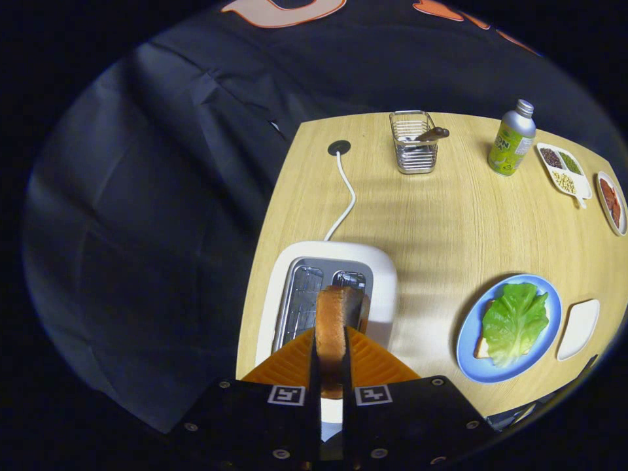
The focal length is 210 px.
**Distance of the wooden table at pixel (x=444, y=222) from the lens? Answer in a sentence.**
The wooden table at pixel (x=444, y=222) sits about 31.5 cm away.

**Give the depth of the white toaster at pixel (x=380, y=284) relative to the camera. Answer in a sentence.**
I'd say 16.9 cm.

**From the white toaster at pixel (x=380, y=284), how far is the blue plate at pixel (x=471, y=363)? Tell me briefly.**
Estimated: 24.6 cm.

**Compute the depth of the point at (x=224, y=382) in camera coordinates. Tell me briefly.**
6.4 cm from the camera.

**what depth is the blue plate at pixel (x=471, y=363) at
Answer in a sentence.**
It's roughly 19.6 cm from the lens.

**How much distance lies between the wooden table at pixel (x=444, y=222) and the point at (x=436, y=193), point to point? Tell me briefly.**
Roughly 6.7 cm.

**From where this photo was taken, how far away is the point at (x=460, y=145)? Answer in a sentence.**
The depth is 34.6 cm.

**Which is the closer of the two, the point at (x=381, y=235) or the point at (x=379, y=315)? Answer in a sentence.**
The point at (x=379, y=315) is closer.

